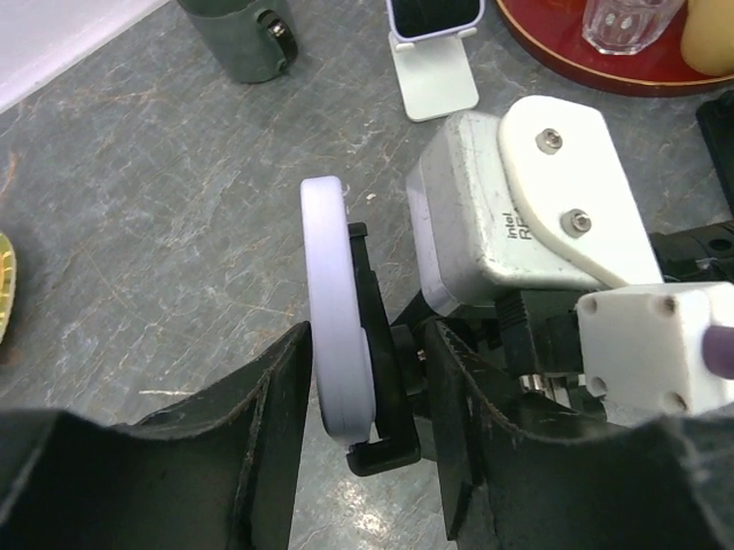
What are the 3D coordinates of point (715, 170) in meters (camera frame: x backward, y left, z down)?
(-0.358, -0.275, -0.086)

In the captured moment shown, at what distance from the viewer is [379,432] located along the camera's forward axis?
0.509 feet

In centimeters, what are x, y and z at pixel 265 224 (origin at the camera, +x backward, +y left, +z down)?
(-40.1, 9.6, -4.7)

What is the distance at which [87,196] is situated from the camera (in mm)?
438

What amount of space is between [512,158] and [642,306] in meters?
0.039

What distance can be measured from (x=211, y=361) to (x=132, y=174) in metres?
0.210

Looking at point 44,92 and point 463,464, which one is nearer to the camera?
point 463,464

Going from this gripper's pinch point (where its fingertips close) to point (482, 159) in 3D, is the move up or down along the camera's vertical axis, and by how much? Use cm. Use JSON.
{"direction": "up", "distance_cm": 4.3}

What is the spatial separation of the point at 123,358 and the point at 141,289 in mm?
61

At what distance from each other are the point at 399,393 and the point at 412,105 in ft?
1.046

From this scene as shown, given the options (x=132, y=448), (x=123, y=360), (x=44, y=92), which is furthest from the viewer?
(x=44, y=92)

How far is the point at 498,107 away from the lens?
0.403 metres

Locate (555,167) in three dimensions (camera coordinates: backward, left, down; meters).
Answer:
(-0.094, -0.038, -0.023)

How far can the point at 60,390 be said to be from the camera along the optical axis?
0.382m

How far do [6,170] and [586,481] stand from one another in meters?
0.595

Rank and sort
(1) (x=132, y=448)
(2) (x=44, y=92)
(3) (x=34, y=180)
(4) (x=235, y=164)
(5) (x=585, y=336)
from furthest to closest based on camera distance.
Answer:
(2) (x=44, y=92) > (3) (x=34, y=180) > (4) (x=235, y=164) > (5) (x=585, y=336) > (1) (x=132, y=448)

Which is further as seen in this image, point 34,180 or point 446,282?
point 34,180

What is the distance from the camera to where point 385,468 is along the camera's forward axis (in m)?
0.148

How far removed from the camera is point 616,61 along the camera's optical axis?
15.59 inches

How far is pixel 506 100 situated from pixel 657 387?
0.386m

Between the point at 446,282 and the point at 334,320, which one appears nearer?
the point at 446,282

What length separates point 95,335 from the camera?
39.3 centimetres

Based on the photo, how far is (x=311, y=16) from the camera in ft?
1.528

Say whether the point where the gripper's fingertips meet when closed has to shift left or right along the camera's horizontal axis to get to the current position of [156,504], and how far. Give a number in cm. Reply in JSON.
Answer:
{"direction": "left", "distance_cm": 2.3}

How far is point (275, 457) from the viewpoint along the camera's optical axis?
3.68 inches

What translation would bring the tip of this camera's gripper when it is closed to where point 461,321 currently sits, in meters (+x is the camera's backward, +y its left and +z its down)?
(-0.029, -0.036, -0.001)

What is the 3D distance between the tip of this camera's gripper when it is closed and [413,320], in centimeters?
5.5
